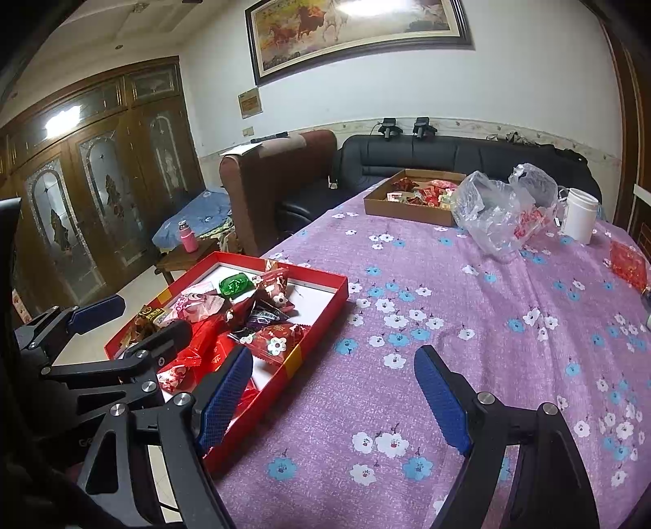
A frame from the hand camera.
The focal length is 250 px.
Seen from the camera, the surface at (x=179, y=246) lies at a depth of 1.370 metres.
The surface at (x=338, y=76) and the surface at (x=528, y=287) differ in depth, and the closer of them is the surface at (x=528, y=287).
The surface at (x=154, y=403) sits 0.073 metres from the camera.
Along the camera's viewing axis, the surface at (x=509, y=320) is 0.241 metres out.
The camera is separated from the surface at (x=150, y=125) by 1.971 metres.
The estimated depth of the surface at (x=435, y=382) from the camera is 0.094 metres.
